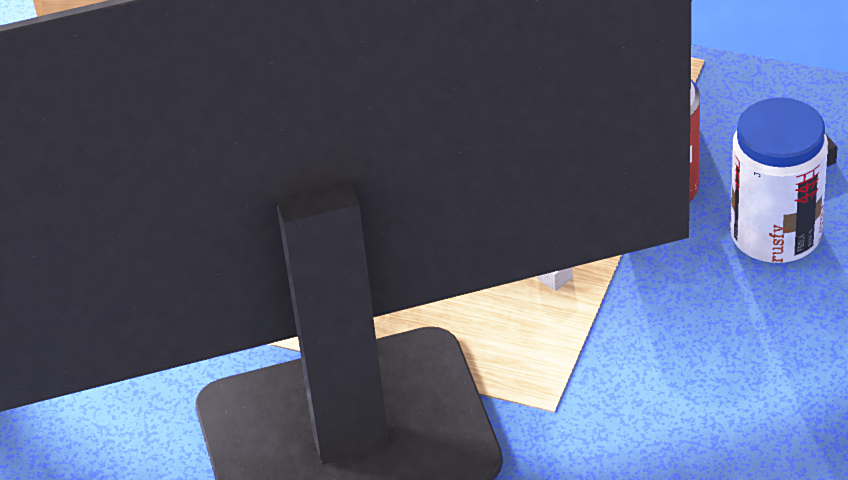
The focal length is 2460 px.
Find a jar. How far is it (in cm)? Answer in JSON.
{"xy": [778, 180], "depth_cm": 197.4}
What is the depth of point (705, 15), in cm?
349.8
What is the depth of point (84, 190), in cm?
168.8
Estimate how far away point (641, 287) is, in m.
2.04
